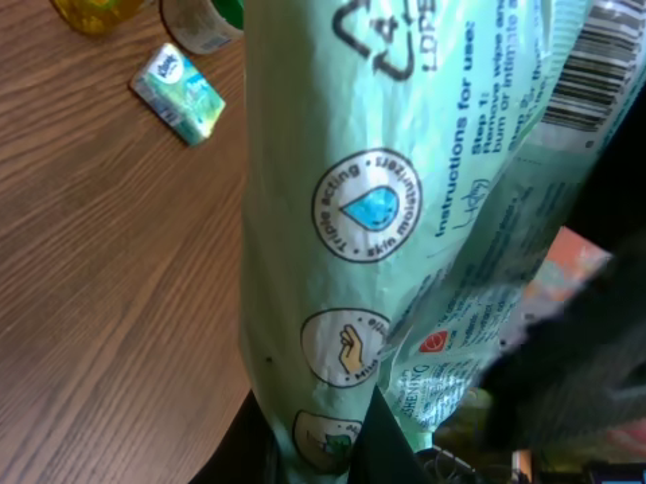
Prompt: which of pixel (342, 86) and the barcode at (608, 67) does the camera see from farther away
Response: the barcode at (608, 67)

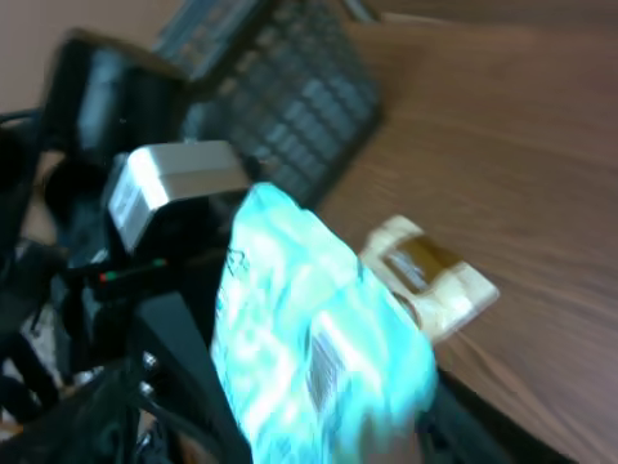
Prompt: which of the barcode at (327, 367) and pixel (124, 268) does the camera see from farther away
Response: pixel (124, 268)

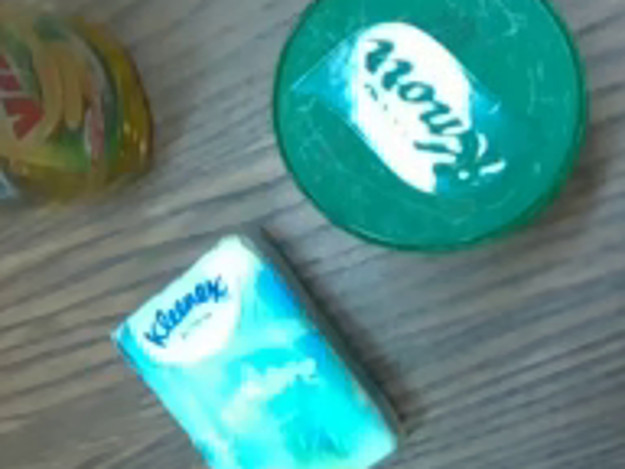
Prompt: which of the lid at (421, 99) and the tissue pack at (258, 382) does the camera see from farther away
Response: the tissue pack

